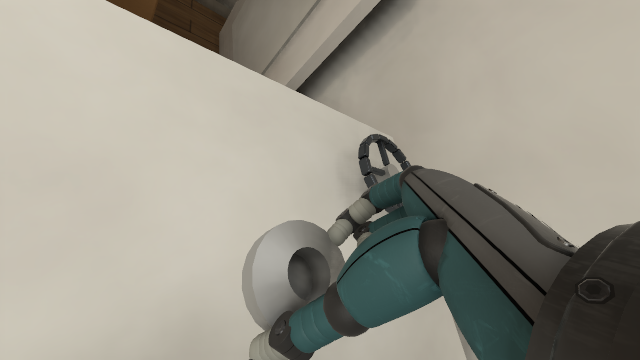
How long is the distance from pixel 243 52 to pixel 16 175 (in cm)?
138.1

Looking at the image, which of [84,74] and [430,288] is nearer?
[430,288]

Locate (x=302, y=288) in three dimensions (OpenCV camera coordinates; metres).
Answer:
(-0.009, 0.057, 0.139)

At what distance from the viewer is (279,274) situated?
119 mm

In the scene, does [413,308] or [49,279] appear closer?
[413,308]

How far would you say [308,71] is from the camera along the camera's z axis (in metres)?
0.977

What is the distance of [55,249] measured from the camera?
7.10 inches

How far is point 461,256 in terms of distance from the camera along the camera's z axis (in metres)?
0.062

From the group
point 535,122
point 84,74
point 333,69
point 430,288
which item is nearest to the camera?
point 430,288

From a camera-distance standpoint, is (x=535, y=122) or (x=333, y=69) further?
(x=333, y=69)

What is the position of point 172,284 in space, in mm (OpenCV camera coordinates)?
(-122, 86, 217)

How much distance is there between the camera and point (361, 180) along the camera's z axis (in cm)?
47.2

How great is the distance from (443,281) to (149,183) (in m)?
0.254

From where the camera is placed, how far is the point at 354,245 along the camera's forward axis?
38.6 centimetres

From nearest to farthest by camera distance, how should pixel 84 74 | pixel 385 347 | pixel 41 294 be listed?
pixel 41 294 < pixel 84 74 < pixel 385 347

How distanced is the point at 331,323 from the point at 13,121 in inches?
10.58

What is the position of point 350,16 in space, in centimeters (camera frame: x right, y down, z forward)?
(9.4, -50.4, 81.1)

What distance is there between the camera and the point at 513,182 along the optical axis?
1.850ft

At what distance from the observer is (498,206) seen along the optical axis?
0.070 m

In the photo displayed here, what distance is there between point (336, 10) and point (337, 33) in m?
0.073

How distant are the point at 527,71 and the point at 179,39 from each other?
68.2 cm

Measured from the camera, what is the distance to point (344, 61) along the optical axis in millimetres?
1043

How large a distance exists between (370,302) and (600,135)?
0.647 meters
